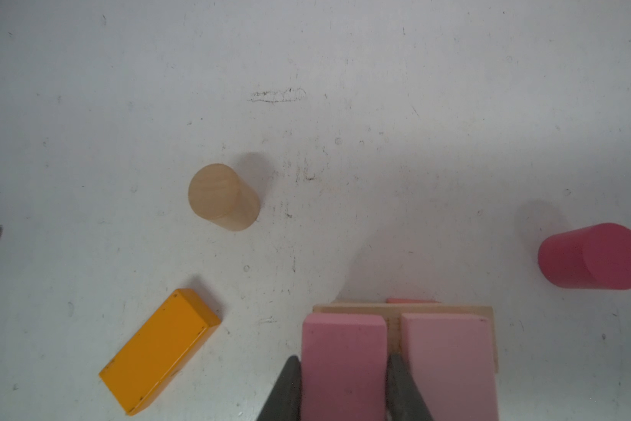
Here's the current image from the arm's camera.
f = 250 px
For someone facing the lens head-on, which arm, left or right, could reach the red cylinder at column 595, row 257 without crossing their body? -> left
Would the red cylinder at column 595, row 257 sit on the left once the photo is rotated through 180 degrees? -> yes
Were both items moved onto the same ray from the camera without changing their distances, which would be the occluded one, the orange block at column 137, row 373 or the lighter pink block at column 336, row 375? -> the orange block
If this photo were converted to a disparity image with closer points shown lighter, which would be lighter, the red cylinder at column 595, row 257 or the lighter pink block at column 336, row 375? -> the lighter pink block
Looking from the bottom of the picture upward, is the lighter pink block at column 336, row 375 seen later than the tan cylinder at column 224, row 201? -> no
If someone behind the camera can't find the lighter pink block at column 336, row 375, should I say check to the right or left of the tan cylinder at column 224, row 201? -> right
